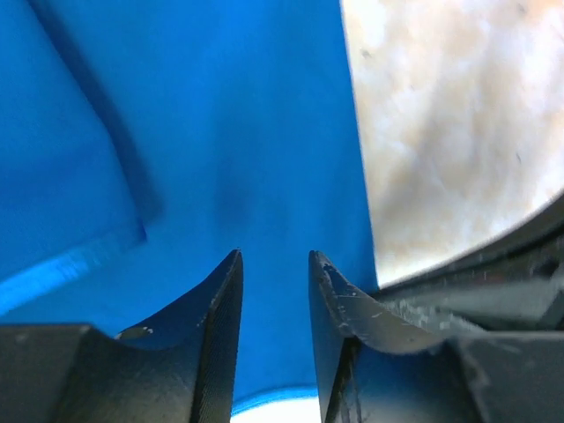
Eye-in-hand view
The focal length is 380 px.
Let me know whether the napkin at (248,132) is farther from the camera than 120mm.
Yes
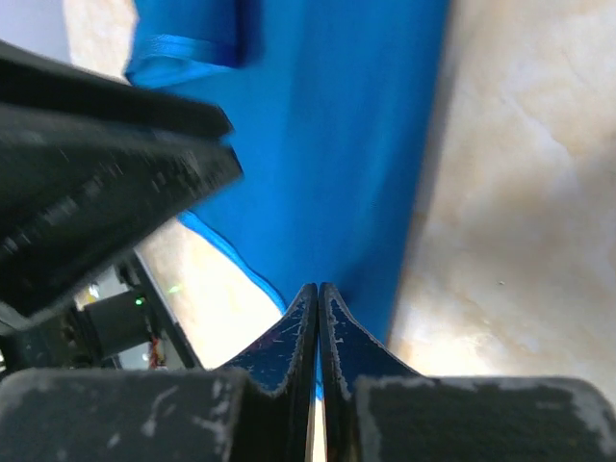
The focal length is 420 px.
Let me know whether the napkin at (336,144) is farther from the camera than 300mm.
No
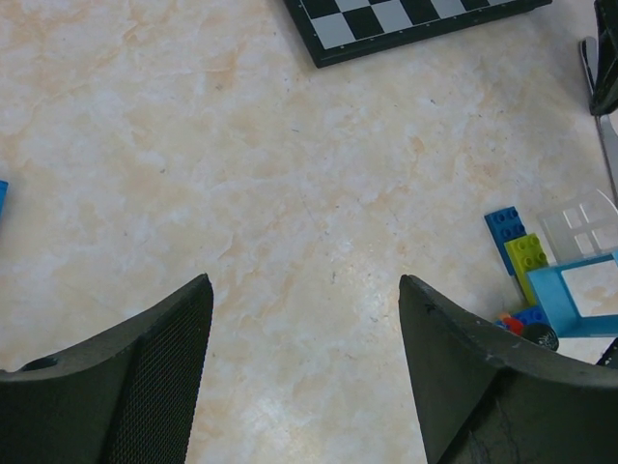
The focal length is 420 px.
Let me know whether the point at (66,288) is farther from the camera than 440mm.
No
